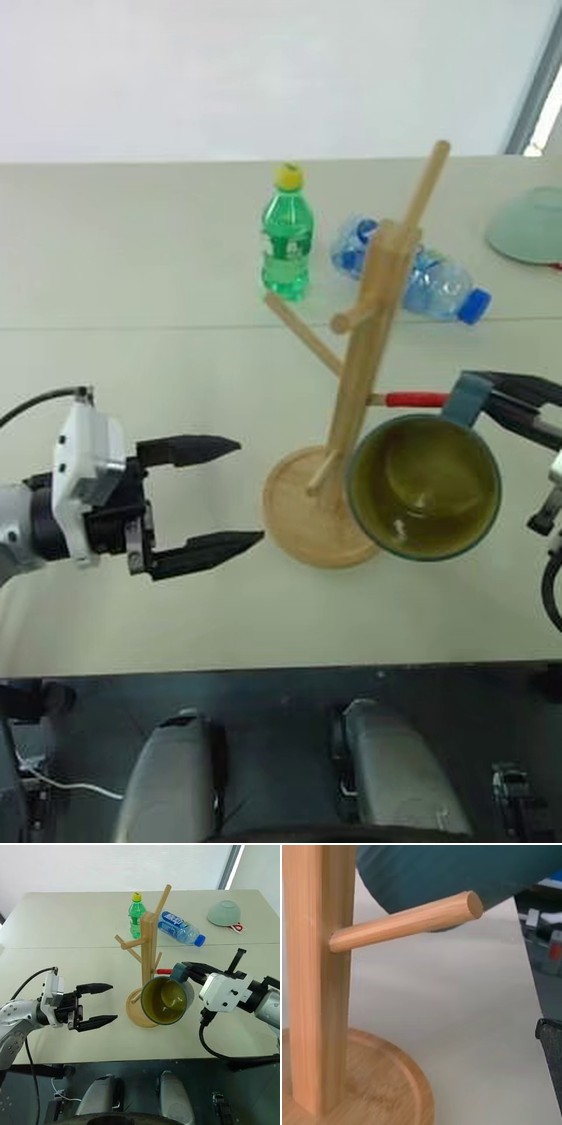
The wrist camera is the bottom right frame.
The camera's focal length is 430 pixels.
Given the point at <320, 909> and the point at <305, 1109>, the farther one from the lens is the point at <305, 1109>.
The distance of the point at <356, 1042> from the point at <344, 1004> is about ninety millimetres.
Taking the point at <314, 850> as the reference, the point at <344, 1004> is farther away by forty-four millimetres.
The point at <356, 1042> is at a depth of two hundred seventy-two millimetres.
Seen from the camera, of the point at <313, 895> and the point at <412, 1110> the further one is the point at <412, 1110>.
